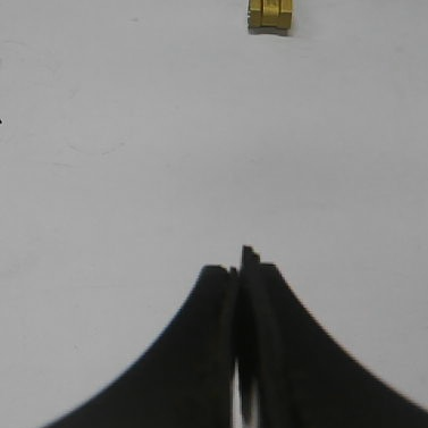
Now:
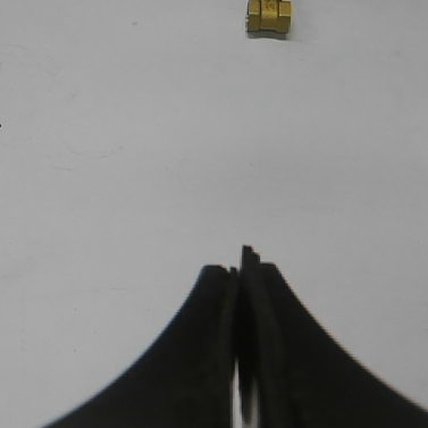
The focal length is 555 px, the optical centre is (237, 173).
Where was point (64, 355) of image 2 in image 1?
[65, 356]
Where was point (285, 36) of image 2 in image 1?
[287, 33]
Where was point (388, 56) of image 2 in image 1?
[391, 52]
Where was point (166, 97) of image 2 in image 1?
[167, 94]
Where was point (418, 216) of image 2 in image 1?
[423, 213]
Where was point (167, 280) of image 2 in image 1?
[169, 279]
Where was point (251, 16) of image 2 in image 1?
[253, 12]
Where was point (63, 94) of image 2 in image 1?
[63, 91]
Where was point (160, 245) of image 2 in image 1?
[162, 244]
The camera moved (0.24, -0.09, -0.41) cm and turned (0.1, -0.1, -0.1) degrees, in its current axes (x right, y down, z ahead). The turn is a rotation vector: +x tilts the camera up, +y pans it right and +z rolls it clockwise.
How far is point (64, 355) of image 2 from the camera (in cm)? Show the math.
Same point in image 1: (65, 356)
Lens distortion: small
Without the rotation = (65, 356) rotated by (-0.1, 0.1, 0.1) degrees = (66, 357)
Shift in x = 66 − 64 = 2 px, too small to triangulate
Estimated depth ≈ 29.8 cm
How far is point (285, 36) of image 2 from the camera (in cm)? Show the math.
Same point in image 1: (287, 33)
Lens distortion: small
Without the rotation = (287, 33) rotated by (-0.1, 0.1, 0.1) degrees = (288, 34)
Shift in x = 288 − 285 = 3 px, too small to triangulate
Estimated depth ≈ 45.6 cm
